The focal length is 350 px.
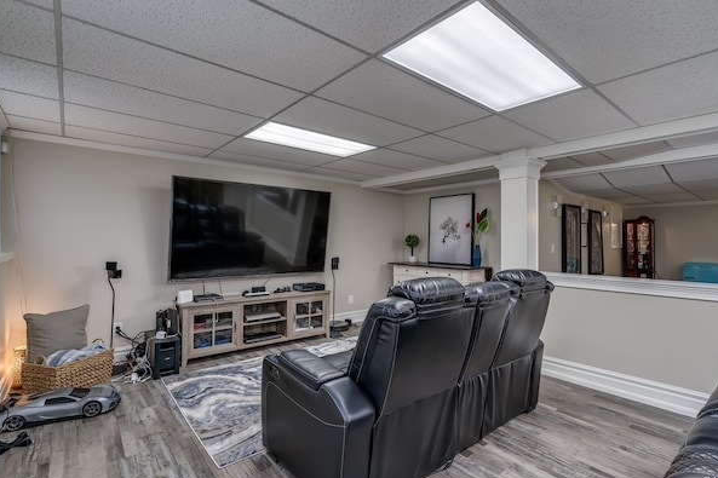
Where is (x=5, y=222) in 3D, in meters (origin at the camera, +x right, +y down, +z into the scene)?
(-3.13, -0.15, 3.13)

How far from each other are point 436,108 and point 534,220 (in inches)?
72.7

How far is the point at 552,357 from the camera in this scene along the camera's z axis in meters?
3.52

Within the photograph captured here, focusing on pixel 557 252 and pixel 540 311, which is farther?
pixel 557 252

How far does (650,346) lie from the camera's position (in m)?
2.97

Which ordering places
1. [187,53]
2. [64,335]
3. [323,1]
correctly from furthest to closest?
[64,335] > [187,53] > [323,1]

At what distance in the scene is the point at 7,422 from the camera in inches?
91.5

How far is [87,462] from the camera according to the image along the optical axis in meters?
2.05

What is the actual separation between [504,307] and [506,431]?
1.02m

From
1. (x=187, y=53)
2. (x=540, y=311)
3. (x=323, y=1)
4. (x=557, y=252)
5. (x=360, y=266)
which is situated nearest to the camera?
(x=323, y=1)

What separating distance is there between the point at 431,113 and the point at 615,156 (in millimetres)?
2198

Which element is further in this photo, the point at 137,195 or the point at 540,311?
the point at 137,195

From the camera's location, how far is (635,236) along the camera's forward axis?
7.11m

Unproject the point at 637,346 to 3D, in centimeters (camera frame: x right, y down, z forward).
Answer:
(245, 95, 304)

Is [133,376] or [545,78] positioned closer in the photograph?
[545,78]

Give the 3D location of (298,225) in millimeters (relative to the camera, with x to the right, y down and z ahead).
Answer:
(-797, -176, 4616)

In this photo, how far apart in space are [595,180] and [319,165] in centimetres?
367

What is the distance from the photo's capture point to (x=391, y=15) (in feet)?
4.82

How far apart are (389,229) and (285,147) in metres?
2.83

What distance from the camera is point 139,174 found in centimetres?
381

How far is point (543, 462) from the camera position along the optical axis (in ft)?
6.84

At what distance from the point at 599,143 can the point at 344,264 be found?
11.8 feet

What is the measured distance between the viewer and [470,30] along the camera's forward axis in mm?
1612
